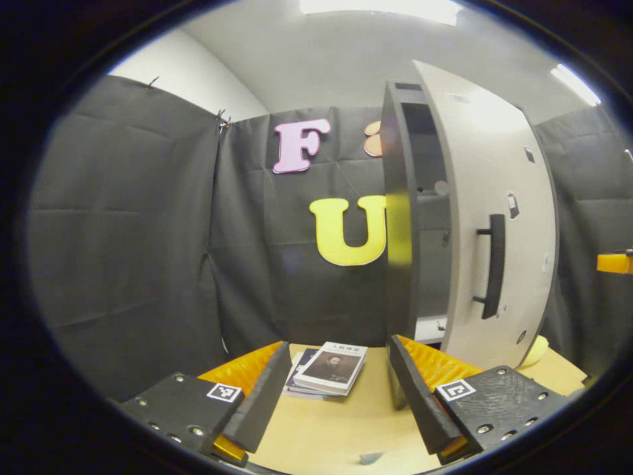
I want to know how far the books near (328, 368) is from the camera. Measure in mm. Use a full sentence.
The books near (328, 368) is at a depth of 559 mm.

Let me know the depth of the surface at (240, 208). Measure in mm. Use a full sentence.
The surface at (240, 208) lies at roughly 961 mm from the camera.

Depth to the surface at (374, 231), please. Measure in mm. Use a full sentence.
In this image, the depth of the surface at (374, 231) is roughly 857 mm.

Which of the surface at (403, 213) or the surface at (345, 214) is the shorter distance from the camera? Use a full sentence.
Comparing the surface at (403, 213) with the surface at (345, 214), the nearer to the camera is the surface at (403, 213).

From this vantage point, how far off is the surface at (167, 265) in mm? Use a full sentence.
In this image, the depth of the surface at (167, 265) is roughly 746 mm.

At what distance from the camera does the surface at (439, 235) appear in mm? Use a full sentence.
In camera coordinates, the surface at (439, 235) has a depth of 601 mm.

